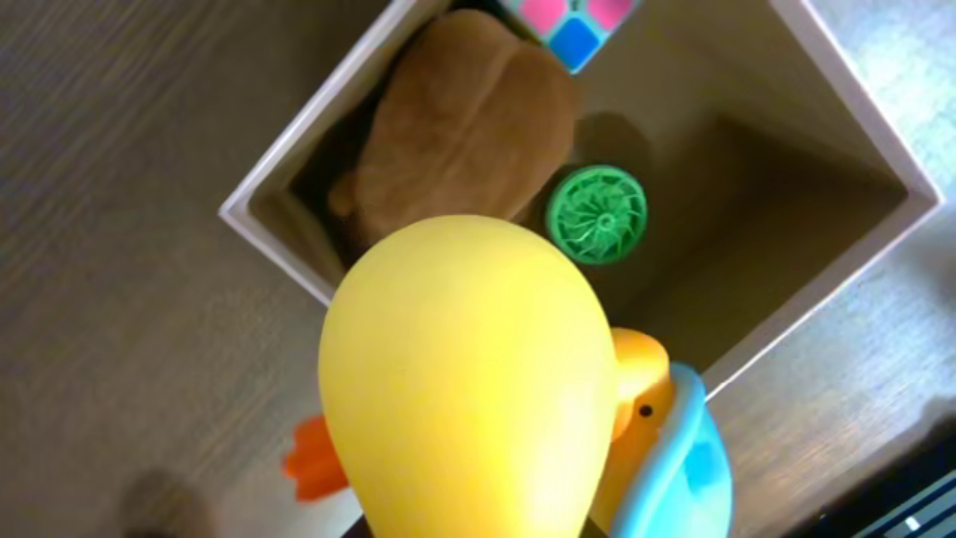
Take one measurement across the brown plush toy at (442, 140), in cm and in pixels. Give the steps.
True span: about 6.5 cm
Opposite edges: (381, 102), (532, 196)
Span in the image = sqrt((532 - 381)^2 + (196 - 102)^2) = 178 px
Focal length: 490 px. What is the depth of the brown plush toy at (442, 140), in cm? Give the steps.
Distance = focal length * true span / span in the image = 490 * 6.5 / 178 = 17.9 cm
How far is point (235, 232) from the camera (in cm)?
27.5
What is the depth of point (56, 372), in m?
0.293
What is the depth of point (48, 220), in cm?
26.7
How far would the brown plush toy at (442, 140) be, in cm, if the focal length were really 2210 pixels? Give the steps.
Distance = focal length * true span / span in the image = 2210 * 6.5 / 178 = 80.7 cm
